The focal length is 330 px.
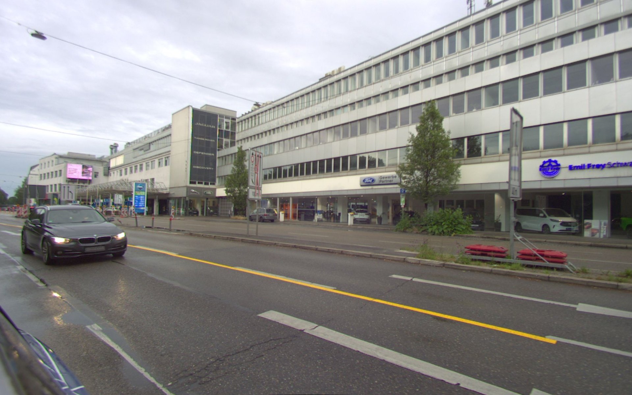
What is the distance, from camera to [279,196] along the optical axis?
44697mm

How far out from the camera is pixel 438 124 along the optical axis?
24345 mm

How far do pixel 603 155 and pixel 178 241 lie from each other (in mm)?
23392

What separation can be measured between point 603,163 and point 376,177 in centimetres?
1660

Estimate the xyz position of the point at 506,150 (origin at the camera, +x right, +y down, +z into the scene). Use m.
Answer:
(15.70, -3.55, 26.41)

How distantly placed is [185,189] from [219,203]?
6.43 metres

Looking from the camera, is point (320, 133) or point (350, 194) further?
point (320, 133)

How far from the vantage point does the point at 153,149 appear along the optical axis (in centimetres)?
7216

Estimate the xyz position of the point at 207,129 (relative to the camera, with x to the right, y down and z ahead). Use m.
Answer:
(-18.90, -11.98, 60.11)

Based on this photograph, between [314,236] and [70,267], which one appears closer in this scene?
[70,267]

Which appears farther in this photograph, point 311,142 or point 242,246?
point 311,142

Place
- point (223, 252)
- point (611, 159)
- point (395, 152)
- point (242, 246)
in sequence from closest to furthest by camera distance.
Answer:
point (223, 252)
point (242, 246)
point (611, 159)
point (395, 152)

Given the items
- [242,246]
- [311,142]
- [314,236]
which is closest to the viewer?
[242,246]

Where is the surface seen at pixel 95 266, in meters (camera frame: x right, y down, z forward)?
(-5.22, 1.65, 7.94)

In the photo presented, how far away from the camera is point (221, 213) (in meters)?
60.3

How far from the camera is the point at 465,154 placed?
1230 inches

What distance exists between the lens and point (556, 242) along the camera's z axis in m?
17.5

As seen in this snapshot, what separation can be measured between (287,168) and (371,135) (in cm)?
1783

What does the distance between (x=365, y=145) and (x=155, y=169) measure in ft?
176

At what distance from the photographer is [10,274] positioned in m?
7.10

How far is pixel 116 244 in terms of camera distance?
9318 mm

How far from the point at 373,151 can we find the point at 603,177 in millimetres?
17330

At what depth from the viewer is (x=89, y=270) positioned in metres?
7.47
